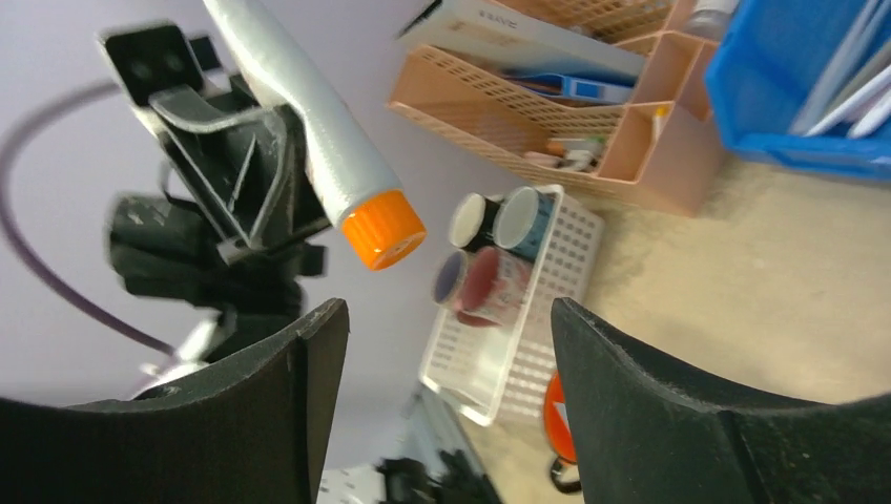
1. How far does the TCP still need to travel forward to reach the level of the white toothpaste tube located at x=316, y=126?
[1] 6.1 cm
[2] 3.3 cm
[1] 6.1 cm
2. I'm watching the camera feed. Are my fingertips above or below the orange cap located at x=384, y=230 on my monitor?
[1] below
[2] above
[1] below
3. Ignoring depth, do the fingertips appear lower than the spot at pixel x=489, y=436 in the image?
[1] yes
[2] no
[2] no
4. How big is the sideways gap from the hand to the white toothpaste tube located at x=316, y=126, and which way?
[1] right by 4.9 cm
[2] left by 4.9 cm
[2] left by 4.9 cm
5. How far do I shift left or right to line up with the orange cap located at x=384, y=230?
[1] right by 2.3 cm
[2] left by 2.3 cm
[2] left by 2.3 cm
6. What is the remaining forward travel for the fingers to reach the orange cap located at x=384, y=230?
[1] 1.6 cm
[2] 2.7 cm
[2] 2.7 cm
